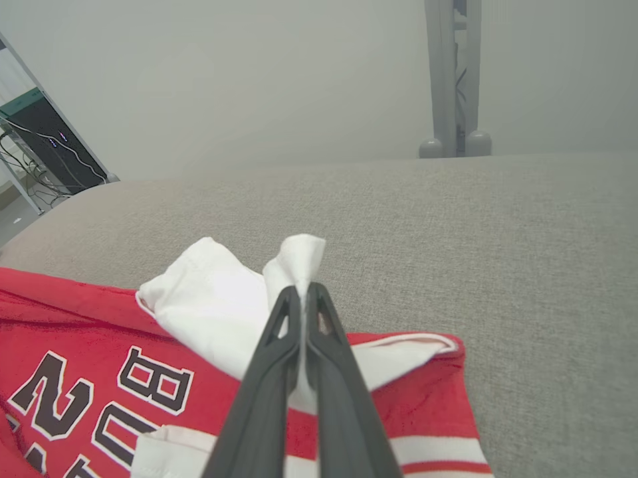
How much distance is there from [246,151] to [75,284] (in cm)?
57.4

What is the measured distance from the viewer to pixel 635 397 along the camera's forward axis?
0.124 m

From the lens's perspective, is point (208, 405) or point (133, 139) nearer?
point (208, 405)

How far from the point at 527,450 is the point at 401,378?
52mm

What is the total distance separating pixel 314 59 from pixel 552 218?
480 mm

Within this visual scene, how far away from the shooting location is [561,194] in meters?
0.228

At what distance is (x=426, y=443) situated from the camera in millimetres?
126

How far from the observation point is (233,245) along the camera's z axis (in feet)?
0.887

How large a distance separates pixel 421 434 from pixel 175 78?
2.550 feet

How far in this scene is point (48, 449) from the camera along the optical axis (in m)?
0.169

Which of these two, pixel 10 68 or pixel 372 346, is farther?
pixel 10 68

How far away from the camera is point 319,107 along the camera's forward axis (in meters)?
0.622

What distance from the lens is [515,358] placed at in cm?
14.6

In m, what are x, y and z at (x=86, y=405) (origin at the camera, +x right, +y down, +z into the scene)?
(-0.144, 0.103, 0.184)

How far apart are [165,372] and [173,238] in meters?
0.155

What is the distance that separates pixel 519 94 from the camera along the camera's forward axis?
1.660 ft

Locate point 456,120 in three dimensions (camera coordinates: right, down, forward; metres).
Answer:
(0.222, -0.192, 0.562)

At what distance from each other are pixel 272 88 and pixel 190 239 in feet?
1.429

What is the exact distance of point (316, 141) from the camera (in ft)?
2.202

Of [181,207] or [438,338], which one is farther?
[181,207]

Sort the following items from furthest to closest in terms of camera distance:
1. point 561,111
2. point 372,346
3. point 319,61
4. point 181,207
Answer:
point 319,61 → point 561,111 → point 181,207 → point 372,346

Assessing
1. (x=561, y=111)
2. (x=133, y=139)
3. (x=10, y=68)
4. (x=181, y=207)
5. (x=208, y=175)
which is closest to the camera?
(x=181, y=207)

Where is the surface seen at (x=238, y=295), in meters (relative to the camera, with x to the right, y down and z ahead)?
(-0.037, 0.026, 0.148)
